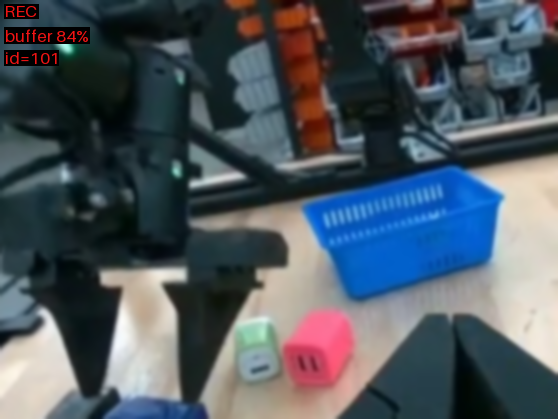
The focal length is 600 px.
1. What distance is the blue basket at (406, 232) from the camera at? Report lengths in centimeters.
about 46.0cm
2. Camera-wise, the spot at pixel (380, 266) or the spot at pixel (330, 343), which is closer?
the spot at pixel (330, 343)
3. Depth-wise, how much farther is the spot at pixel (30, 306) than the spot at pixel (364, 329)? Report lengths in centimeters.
about 18.9cm
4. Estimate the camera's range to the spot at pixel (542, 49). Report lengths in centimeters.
about 206.3cm
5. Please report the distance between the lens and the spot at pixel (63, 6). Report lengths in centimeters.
about 34.1cm
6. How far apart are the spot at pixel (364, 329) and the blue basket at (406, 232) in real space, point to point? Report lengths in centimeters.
about 8.2cm
